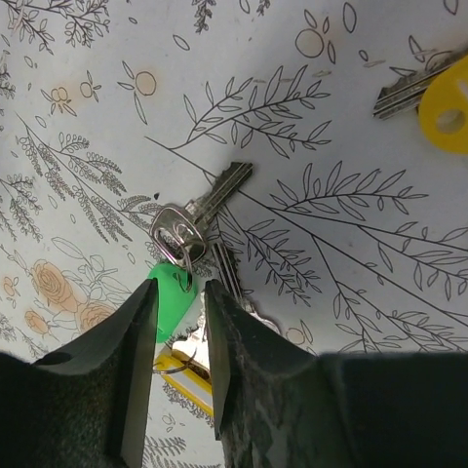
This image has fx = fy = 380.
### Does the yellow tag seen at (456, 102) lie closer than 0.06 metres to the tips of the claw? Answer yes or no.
no

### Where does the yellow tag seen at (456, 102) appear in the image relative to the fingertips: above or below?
The yellow tag seen at (456, 102) appears above the fingertips in the image.

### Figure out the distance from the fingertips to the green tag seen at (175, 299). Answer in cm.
The fingertips are 1.4 centimetres from the green tag seen at (175, 299).

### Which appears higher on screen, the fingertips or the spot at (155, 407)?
In the camera image, the fingertips appear higher than the spot at (155, 407).

